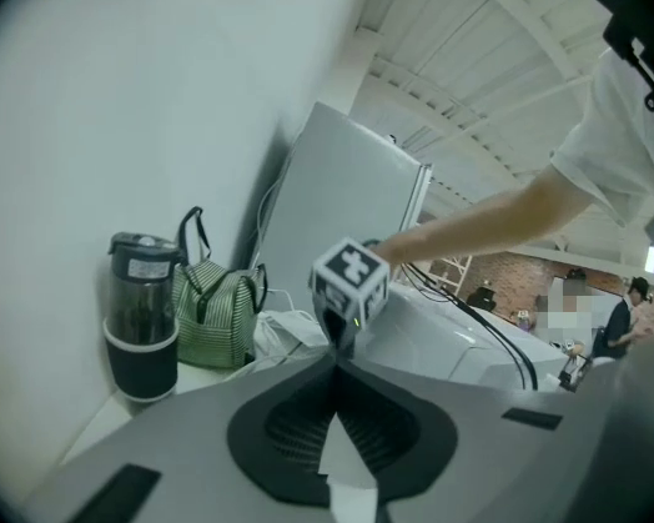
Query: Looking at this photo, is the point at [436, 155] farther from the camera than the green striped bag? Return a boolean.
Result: true
